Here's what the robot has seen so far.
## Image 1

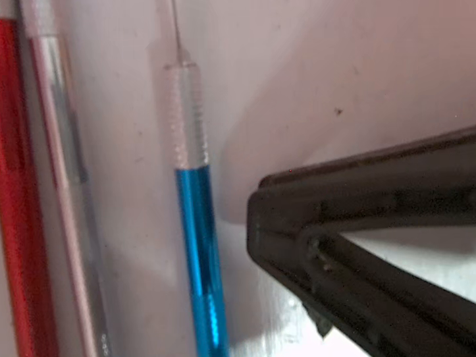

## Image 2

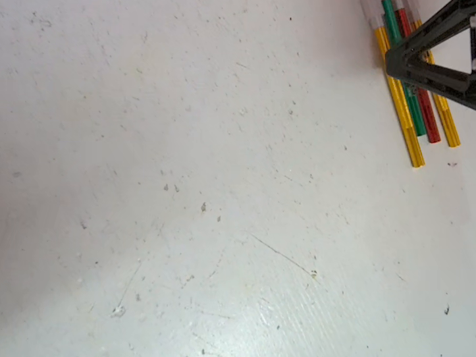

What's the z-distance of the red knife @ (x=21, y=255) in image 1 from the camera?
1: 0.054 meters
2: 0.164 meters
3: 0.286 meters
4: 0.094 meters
4
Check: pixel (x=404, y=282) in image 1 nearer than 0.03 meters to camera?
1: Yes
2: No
2
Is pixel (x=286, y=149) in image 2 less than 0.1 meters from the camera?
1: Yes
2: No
2
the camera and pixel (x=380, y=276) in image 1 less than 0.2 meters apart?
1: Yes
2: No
1
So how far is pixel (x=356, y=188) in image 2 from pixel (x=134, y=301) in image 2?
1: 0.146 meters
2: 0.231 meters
1
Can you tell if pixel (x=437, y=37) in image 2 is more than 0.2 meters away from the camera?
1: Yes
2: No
1
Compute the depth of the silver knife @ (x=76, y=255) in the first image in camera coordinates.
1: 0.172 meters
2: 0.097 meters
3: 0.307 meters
2
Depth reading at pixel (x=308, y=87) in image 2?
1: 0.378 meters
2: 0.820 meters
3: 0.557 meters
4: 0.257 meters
4
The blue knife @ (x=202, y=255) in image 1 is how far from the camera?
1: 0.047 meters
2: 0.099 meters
2
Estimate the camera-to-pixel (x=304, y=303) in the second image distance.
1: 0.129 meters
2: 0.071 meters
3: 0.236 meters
3
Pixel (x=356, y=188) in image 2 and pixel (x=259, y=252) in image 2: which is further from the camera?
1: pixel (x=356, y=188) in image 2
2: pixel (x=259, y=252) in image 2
1
